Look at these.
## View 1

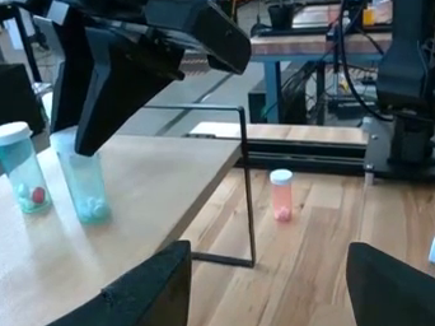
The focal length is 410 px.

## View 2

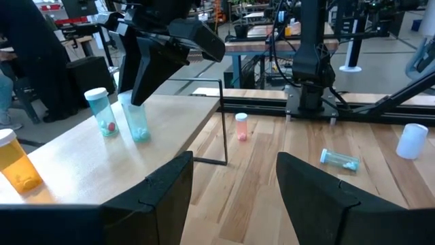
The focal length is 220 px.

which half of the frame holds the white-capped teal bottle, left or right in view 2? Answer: left
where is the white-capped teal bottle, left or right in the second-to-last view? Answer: left
